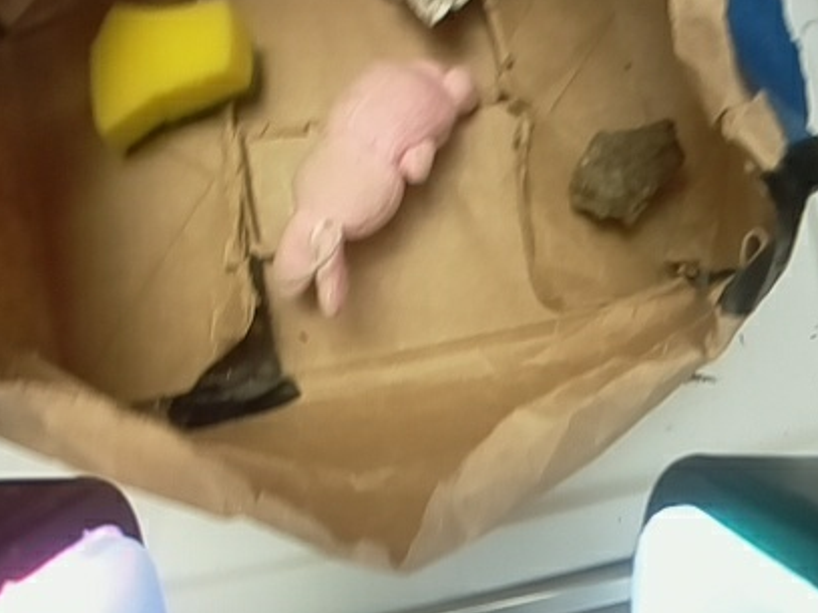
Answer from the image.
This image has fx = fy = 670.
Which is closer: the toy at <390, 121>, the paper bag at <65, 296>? The toy.
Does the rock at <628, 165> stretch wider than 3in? no
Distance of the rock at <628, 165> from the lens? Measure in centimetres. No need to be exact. Approximately 23cm.
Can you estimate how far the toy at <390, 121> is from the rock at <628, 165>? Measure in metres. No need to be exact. I'd say 0.09m.
